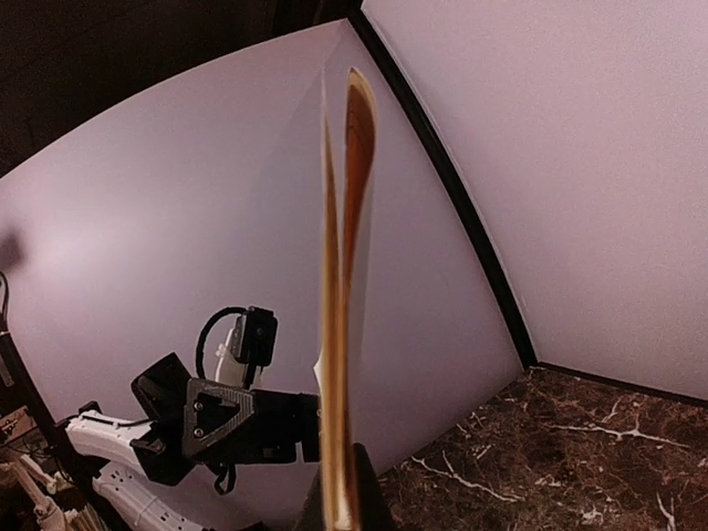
Could you work out the distance between the point at <40, 142> and the point at <545, 358> in inches? roughly 154.3 in
How much farther off is the point at <40, 142> than the point at <545, 358> in inches? roughly 69.7 in
How distant is the point at <144, 70> from the point at <287, 251> in inches? roughly 122.2 in
